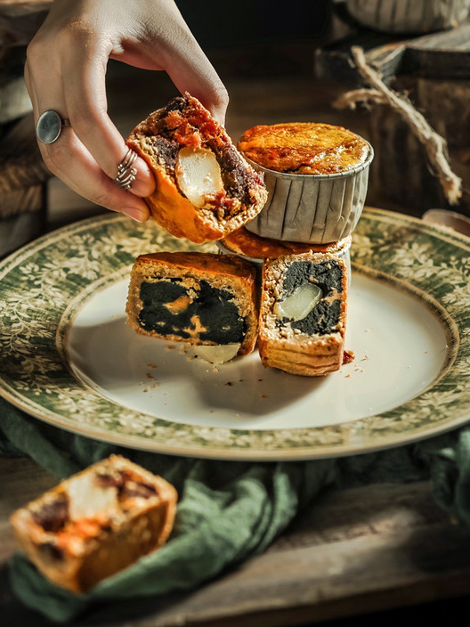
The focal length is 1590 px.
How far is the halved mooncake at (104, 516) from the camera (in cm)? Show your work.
Edges: (32, 563), (167, 481)
True size ≈ 5.8 cm
Size in pixels = √((167 - 32)² + (563 - 481)²) = 158 px
Depth = focal length × true size / size in pixels = 1590 × 5.8 / 158 = 58.4 cm
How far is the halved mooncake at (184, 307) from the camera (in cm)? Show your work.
Edges: (126, 310), (257, 310)
True size ≈ 5.8 cm
Size in pixels = 257 - 126 = 131 px
Depth = focal length × true size / size in pixels = 1590 × 5.8 / 131 = 70.4 cm
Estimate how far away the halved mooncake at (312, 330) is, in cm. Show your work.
Edges: (306, 252), (305, 376)
True size ≈ 5.3 cm
Size in pixels = √((306 - 305)² + (376 - 252)²) = 124 px
Depth = focal length × true size / size in pixels = 1590 × 5.3 / 124 = 68.0 cm
